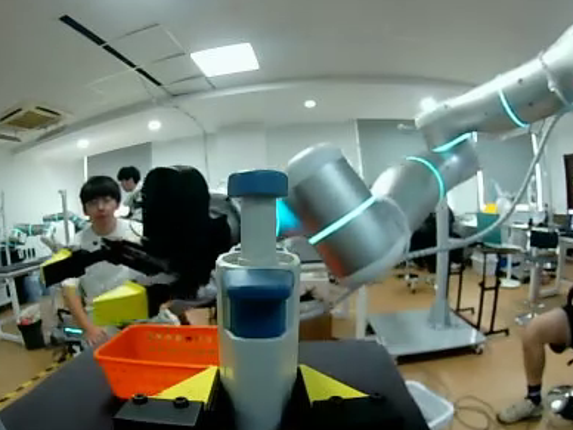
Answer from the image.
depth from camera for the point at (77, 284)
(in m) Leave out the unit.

1.273

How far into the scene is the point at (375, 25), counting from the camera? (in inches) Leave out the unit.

94.4

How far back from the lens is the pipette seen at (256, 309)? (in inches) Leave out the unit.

3.5

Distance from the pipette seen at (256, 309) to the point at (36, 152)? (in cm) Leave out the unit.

607.1

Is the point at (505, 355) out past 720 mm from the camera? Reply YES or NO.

YES

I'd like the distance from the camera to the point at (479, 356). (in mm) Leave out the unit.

1736

